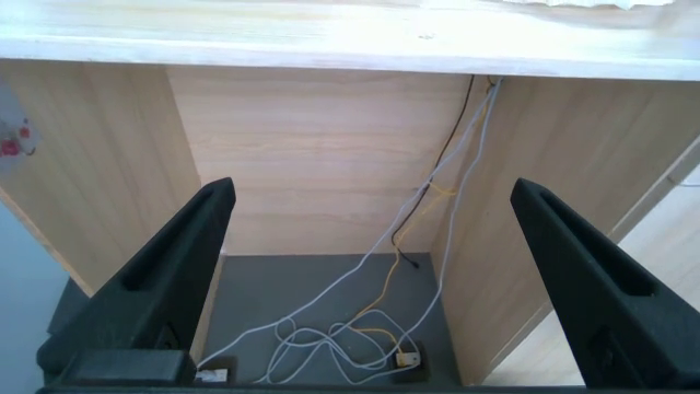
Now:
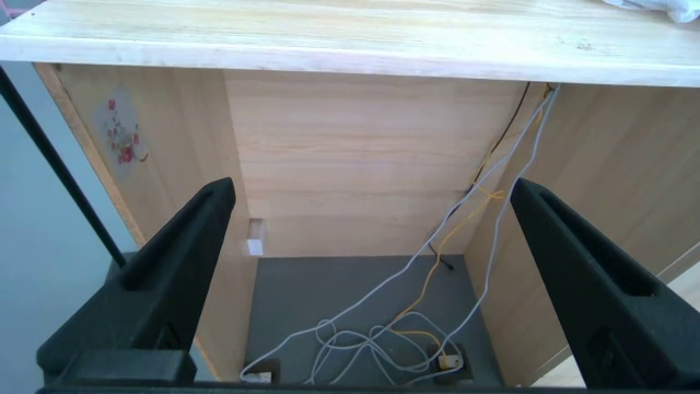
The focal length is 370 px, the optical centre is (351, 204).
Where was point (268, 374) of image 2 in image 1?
[224, 371]
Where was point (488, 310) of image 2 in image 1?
[448, 307]
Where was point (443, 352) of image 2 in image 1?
[399, 350]
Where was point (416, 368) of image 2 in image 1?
[372, 365]
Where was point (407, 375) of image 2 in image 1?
[363, 373]
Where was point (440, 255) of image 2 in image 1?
[401, 253]
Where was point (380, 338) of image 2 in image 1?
[338, 336]
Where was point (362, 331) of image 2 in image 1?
[322, 328]
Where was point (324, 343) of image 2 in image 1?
[282, 340]
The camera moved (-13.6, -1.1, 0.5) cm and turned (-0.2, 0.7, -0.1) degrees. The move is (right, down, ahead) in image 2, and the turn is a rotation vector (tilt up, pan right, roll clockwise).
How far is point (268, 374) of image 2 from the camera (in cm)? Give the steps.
Match in image 1: (224, 371)
Lens distortion: small
Without the rotation = (224, 371) rotated by (0.2, -0.7, 0.1) degrees = (219, 370)
Parallax in x = 219 - 268 = -49 px
Pixels from centre = 219 - 351 = -132 px
Depth = (focal length · move right - pixels from centre · move ahead) / parallax = (370 · (-13.6) - (-132) · 0.5) / (-49) = (-5032 - (-66)) / (-49) = -4966 / (-49) = 101.3 cm
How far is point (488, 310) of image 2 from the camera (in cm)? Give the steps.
Match in image 1: (448, 307)
Lens distortion: small
Without the rotation = (448, 307) rotated by (0.2, -0.7, 0.1) degrees = (443, 305)
Parallax in x = 443 - 488 = -45 px
Pixels from centre = 443 - 351 = 92 px
Depth = (focal length · move right - pixels from centre · move ahead) / parallax = (370 · (-13.6) - 92 · 0.5) / (-45) = (-5032 - 46) / (-45) = -5078 / (-45) = 112.8 cm
